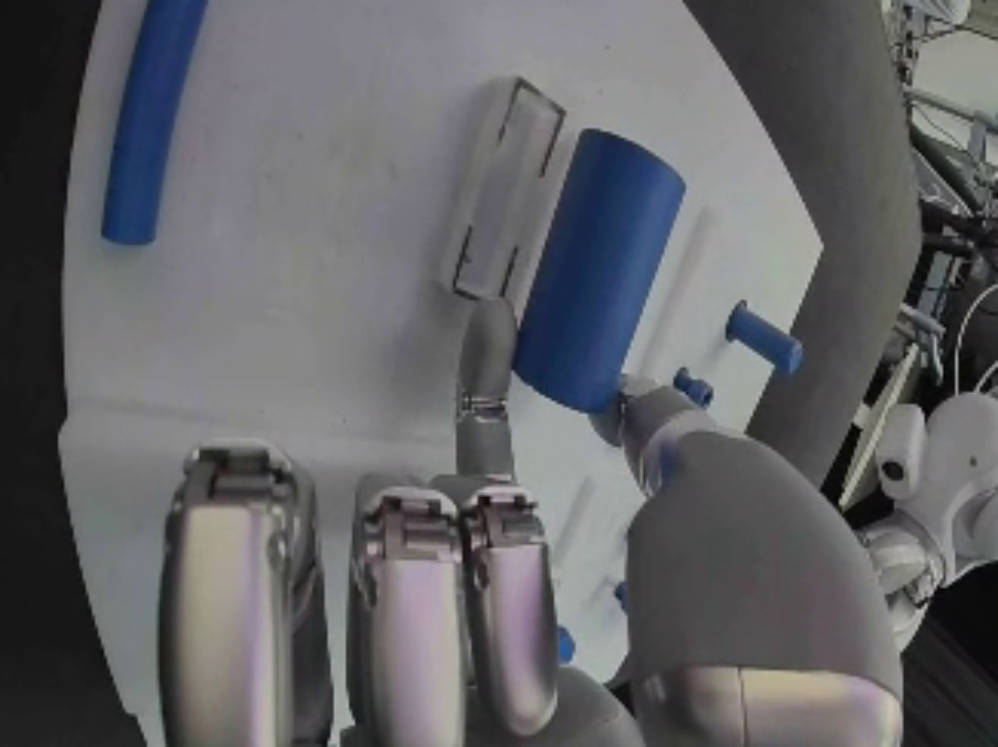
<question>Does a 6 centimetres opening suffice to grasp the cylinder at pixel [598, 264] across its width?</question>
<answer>yes</answer>
